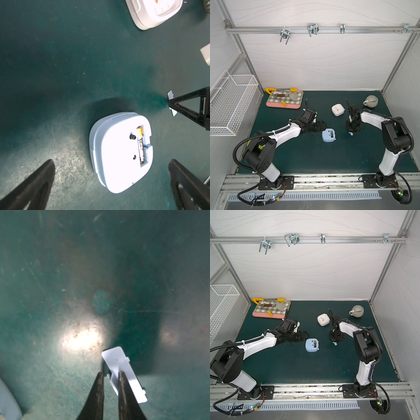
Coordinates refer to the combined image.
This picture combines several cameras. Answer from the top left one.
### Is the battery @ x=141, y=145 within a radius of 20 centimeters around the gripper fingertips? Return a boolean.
True

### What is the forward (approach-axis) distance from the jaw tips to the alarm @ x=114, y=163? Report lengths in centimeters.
I'd say 3.4 centimeters.

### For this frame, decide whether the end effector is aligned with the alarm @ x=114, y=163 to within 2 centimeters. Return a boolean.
False

